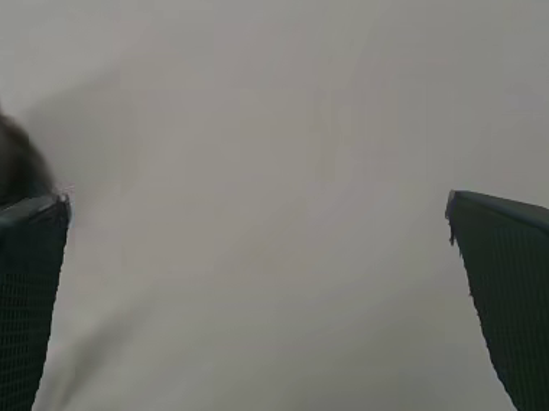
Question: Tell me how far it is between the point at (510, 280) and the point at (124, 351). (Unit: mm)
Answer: ~121 mm

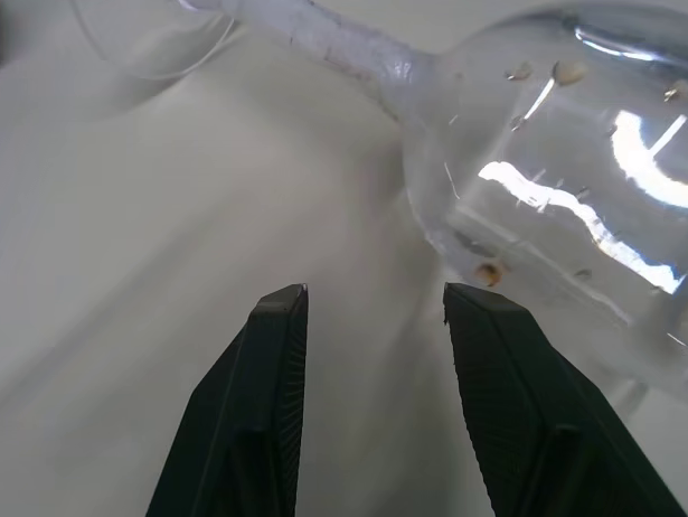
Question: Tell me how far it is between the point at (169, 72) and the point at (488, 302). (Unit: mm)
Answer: ~136 mm

